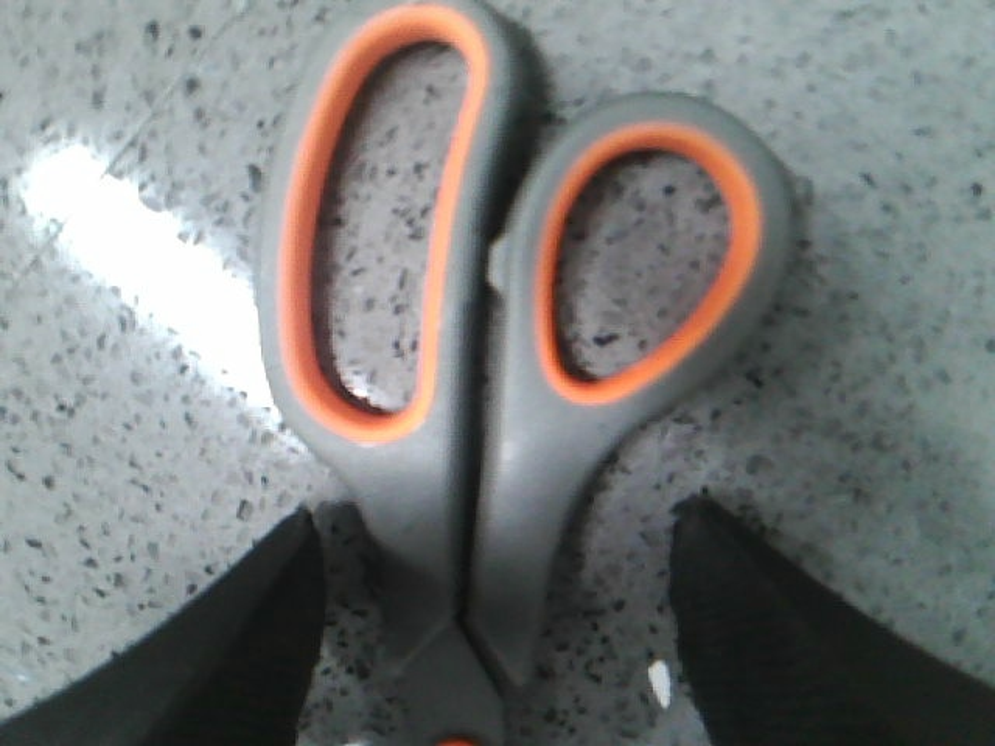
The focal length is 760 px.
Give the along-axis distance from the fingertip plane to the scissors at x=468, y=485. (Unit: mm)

7 millimeters

